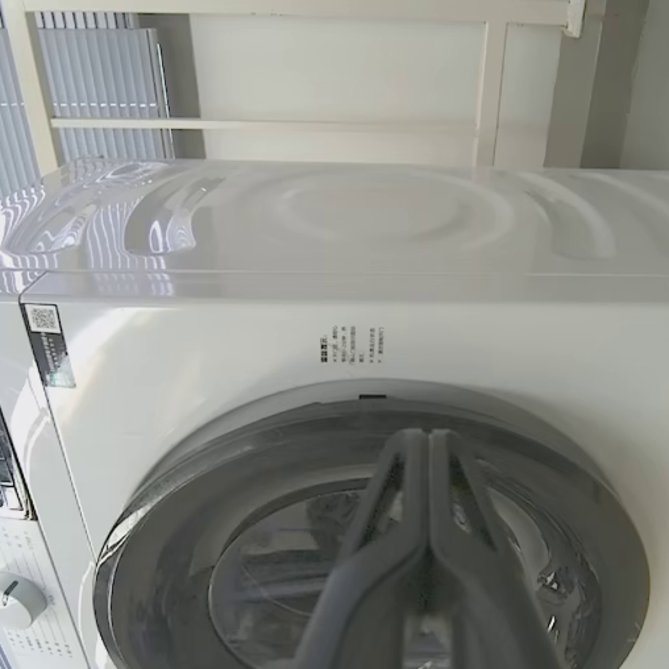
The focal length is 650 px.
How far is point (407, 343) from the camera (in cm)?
45.1
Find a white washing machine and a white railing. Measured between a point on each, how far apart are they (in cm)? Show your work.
White washing machine: pixel (171, 336), depth ~ 42.8 cm
White railing: pixel (498, 11), depth ~ 111.8 cm
Offset in the image plane ~ 65.2 cm
Depth offset = 111.8 - 42.8 = 69.0 cm
Straight-line distance = sqrt(offset in the image plane**2 + depth offset**2) = sqrt(65.2**2 + 69.0**2) = 94.9 cm
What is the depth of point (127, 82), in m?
1.140
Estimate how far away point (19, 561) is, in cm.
52.6
